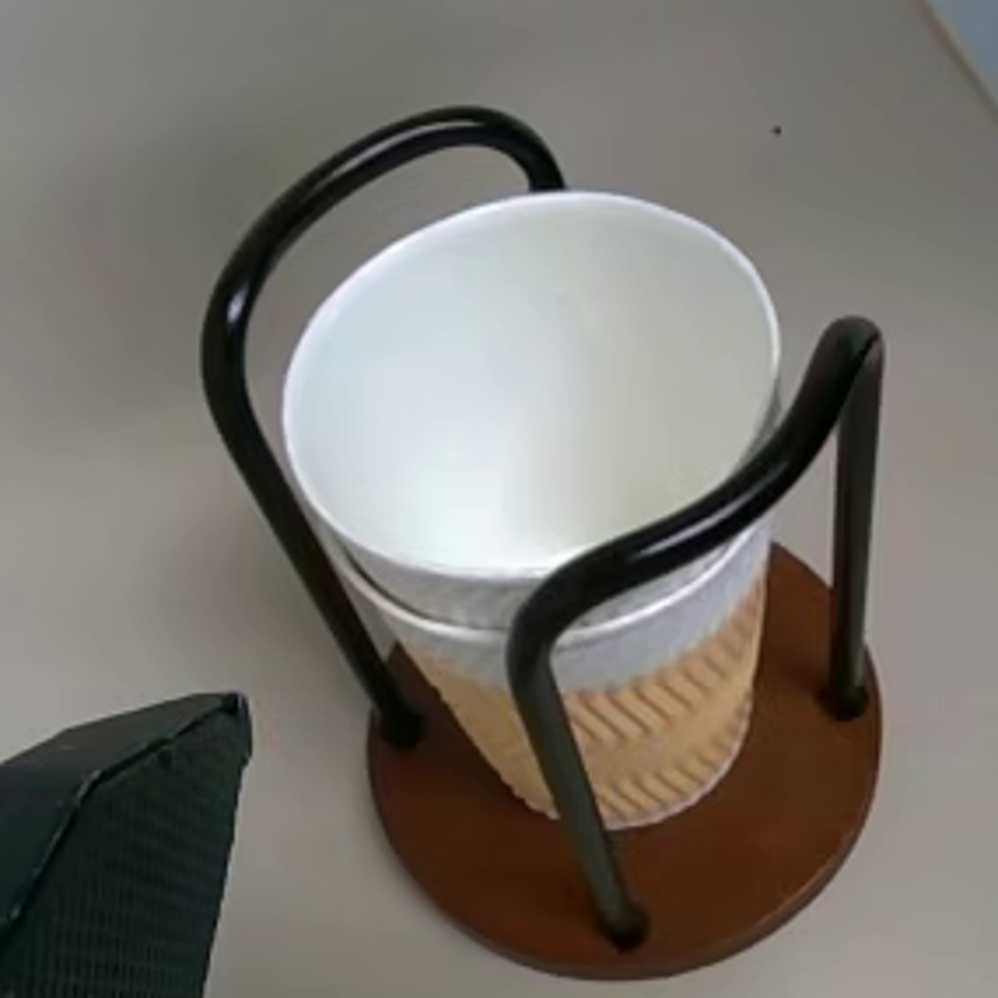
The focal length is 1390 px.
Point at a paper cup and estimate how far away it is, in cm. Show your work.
Pixel: (537, 376)
Edges: (322, 520), (732, 245)
Size in pixels = √((732 - 322)² + (520 - 245)²) = 494 px
Actual size ≈ 6.9 cm
Distance from the camera = focal length · actual size / size in pixels = 1390 · 6.9 / 494 = 19.4 cm
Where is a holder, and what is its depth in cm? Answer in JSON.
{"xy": [733, 866], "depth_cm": 26.3}
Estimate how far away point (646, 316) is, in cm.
20.6
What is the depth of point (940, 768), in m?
0.276
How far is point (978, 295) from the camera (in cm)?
33.8
